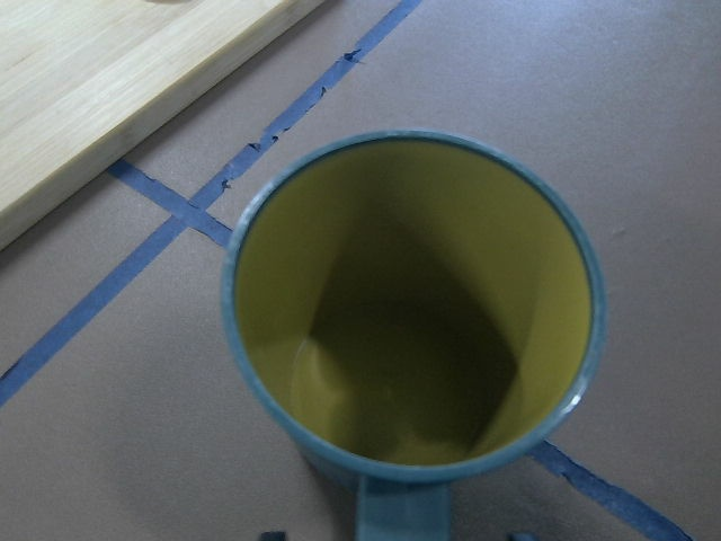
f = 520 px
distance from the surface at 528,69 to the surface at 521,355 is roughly 19 centimeters
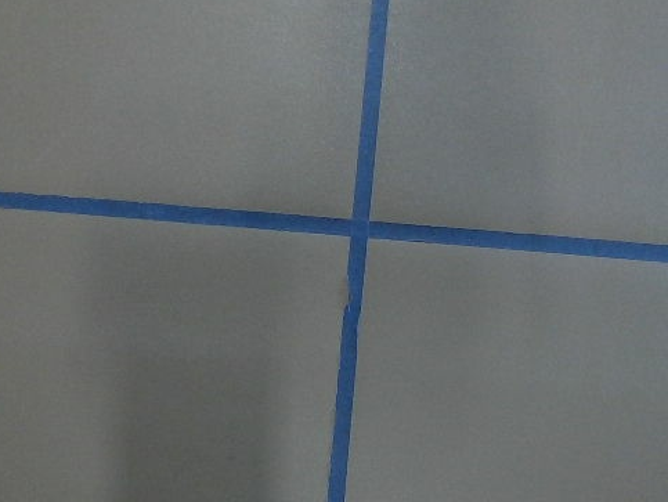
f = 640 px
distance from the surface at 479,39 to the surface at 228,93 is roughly 15 centimeters
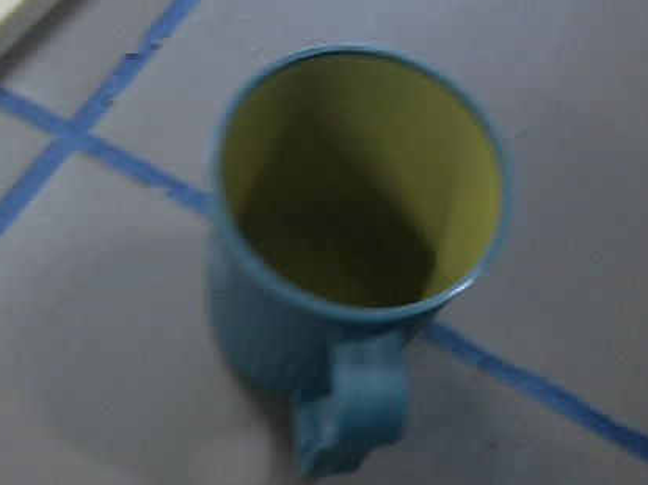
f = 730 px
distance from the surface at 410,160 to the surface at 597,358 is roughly 12 centimeters
